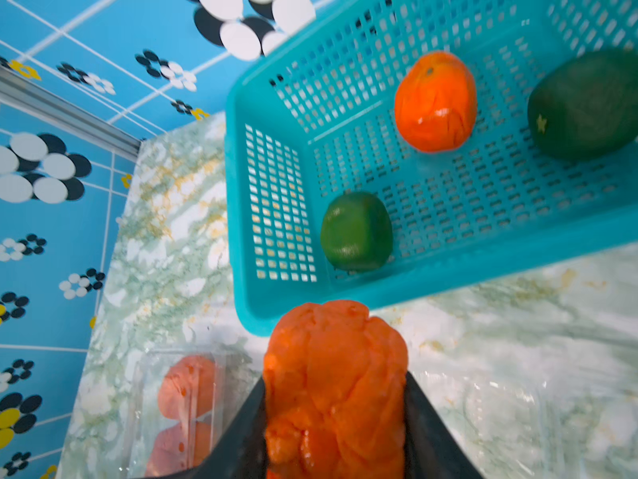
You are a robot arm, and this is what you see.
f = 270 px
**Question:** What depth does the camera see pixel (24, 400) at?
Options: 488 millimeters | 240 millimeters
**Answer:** 488 millimeters

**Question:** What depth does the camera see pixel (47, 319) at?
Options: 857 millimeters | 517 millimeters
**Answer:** 517 millimeters

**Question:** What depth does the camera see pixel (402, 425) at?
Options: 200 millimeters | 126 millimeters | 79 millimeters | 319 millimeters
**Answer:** 79 millimeters

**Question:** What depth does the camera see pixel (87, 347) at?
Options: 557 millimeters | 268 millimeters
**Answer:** 557 millimeters

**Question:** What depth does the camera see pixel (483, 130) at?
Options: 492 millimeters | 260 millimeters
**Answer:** 260 millimeters

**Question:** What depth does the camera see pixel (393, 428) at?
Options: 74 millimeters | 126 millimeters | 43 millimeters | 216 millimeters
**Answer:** 74 millimeters

